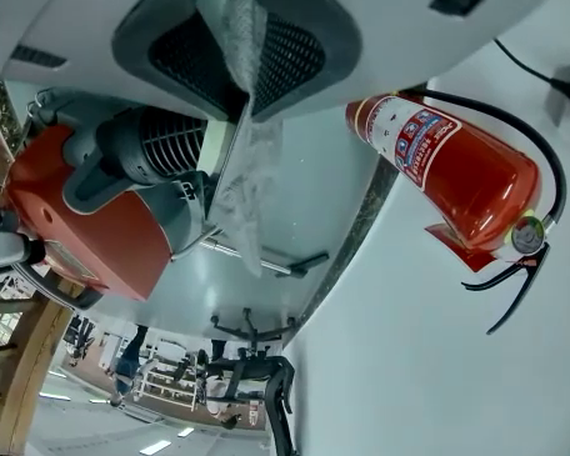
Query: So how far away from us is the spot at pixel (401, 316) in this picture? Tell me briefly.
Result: 43.0 cm from the camera.
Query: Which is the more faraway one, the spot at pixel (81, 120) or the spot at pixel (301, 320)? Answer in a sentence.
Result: The farther one is the spot at pixel (301, 320).
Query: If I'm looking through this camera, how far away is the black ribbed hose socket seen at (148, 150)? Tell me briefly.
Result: About 9.0 cm from the camera.
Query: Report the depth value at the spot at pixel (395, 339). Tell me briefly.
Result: 43.4 cm.
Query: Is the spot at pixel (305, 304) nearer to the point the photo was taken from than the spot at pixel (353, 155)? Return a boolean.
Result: False
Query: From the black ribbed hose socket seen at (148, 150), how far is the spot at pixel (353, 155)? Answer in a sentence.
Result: That's roughly 53.3 cm.
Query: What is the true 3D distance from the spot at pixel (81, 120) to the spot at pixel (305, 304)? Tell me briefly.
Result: Just about 134.9 cm.
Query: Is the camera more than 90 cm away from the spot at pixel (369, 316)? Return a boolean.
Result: False
